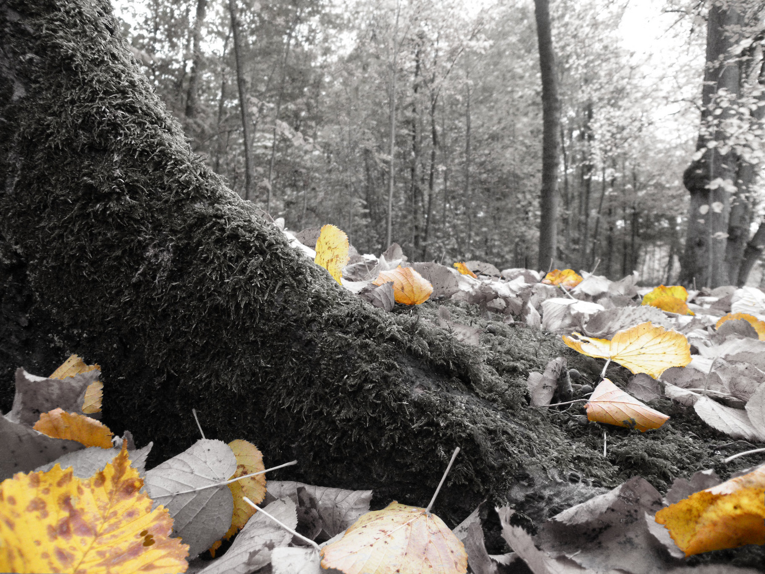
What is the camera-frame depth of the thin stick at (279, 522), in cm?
29.3
